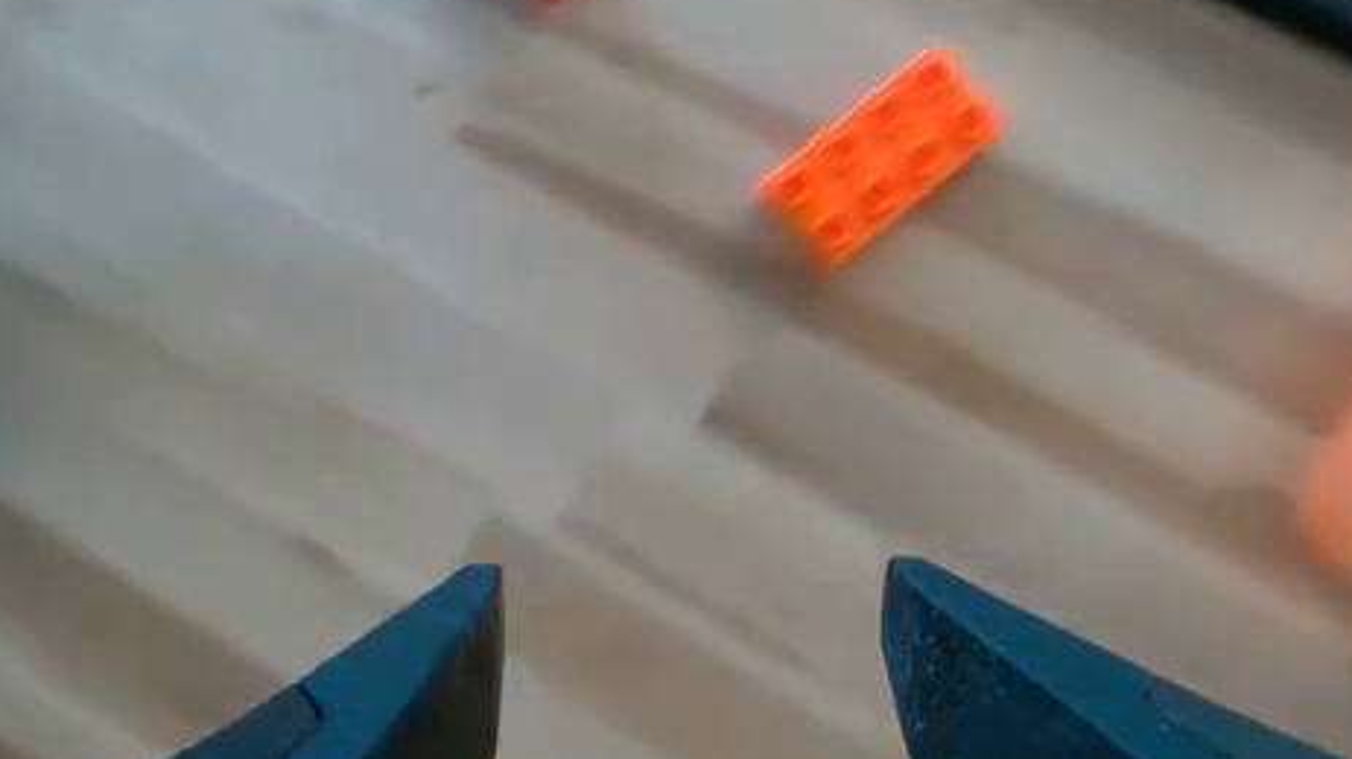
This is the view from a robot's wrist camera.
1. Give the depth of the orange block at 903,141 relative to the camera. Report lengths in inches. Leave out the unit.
11
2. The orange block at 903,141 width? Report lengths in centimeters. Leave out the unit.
3
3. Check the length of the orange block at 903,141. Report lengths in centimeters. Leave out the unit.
6
